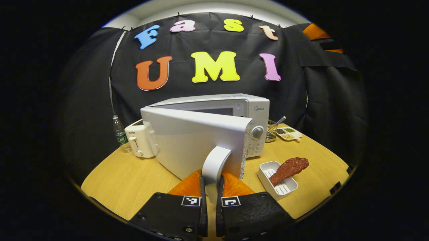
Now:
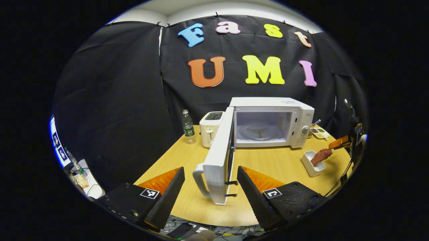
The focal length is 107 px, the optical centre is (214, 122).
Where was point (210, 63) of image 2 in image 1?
[156, 64]
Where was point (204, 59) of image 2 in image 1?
[151, 61]
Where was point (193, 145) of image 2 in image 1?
[128, 155]
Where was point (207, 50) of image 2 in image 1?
[156, 51]
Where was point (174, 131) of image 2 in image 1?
hidden
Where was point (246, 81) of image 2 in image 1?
[193, 79]
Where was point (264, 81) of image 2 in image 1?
[214, 78]
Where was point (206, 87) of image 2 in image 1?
[150, 91]
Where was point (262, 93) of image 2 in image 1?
[212, 92]
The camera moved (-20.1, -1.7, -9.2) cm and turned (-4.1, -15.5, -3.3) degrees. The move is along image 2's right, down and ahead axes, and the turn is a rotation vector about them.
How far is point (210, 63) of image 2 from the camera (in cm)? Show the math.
Same point in image 1: (156, 64)
Lens distortion: too large to triangulate
Depth ≈ 75.2 cm
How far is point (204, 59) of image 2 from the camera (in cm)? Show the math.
Same point in image 1: (151, 61)
Lens distortion: too large to triangulate
Depth ≈ 74.5 cm
